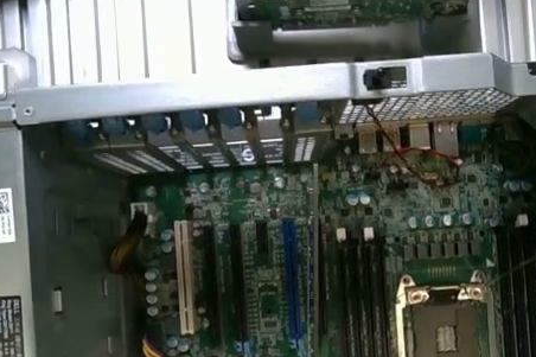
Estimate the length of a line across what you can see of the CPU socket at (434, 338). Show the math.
True span: about 7.7 cm
Opposite edges: (397, 341), (495, 334)
Span in the image = sqrt((495 - 397)^2 + (341 - 334)^2) = 98 px
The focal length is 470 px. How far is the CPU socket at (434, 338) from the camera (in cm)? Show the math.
Distance = focal length * true span / span in the image = 470 * 7.7 / 98 = 36.9 cm
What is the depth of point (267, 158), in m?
0.34
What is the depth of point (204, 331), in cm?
36.6
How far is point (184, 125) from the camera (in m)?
0.25
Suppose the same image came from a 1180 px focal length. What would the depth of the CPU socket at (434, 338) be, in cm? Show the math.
Distance = focal length * true span / span in the image = 1180 * 7.7 / 98 = 92.7 cm
